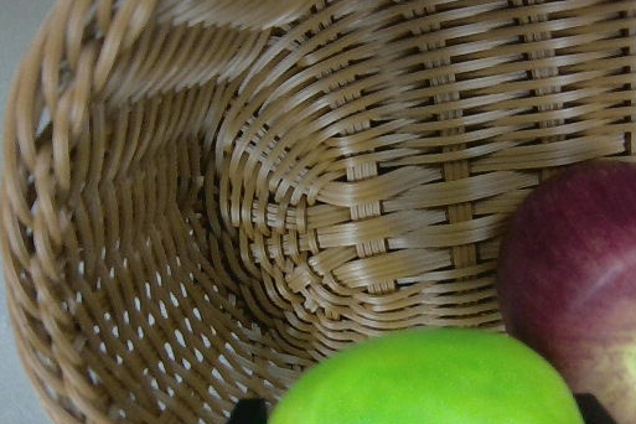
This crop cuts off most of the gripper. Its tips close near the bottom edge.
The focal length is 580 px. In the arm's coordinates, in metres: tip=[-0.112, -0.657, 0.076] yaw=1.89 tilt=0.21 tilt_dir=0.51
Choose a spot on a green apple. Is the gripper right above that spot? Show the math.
Green apple: at (444, 417)
Spot straight below the gripper: (395, 315)
Gap right in the picture ≈ 0.003 m
Gap up in the picture ≈ 0.022 m, ignoring height (the point only appears below the landing spot because of the viewpoint)
Picture right, in the arm's axes = (cos(yaw), sin(yaw)) = (cos(1.89), sin(1.89)) = (-0.314, 0.949)
Picture up, in the arm's axes = (-sin(yaw), cos(yaw)) = (-0.949, -0.314)
Move = gap right * picture right + gap up * picture up = 0.003 * (-0.314, 0.949) + 0.022 * (-0.949, -0.314) = (-0.022, -0.004) m
Target = tip + move = (-0.112, -0.657) + (-0.022, -0.004) = (-0.134, -0.661) m
Length of the move = sqrt((-0.022)^2 + (-0.004)^2) = 0.022 m
Lined up (within 0.02 m)? 0.022 >= 0.02, so no
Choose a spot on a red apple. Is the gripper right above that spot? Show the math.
Red apple: at (631, 274)
Spot straight below the gripper: (395, 315)
Gap right in the picture ≈ 0.053 m
Gap up in the picture ≈ 0.043 m
Picture right, in the arm's axes = (cos(yaw), sin(yaw)) = (cos(1.89), sin(1.89)) = (-0.314, 0.949)
Picture up, in the arm's axes = (-sin(yaw), cos(yaw)) = (-0.949, -0.314)
Move = gap right * picture right + gap up * picture up = 0.053 * (-0.314, 0.949) + 0.043 * (-0.949, -0.314) = (-0.057, 0.037) m
Target = tip + move = (-0.112, -0.657) + (-0.057, 0.037) = (-0.169, -0.620) m
Length of the move = sqrt((-0.057)^2 + 0.037^2) = 0.068 m
Lined up (within 0.02 m)? 0.068 >= 0.02, so no
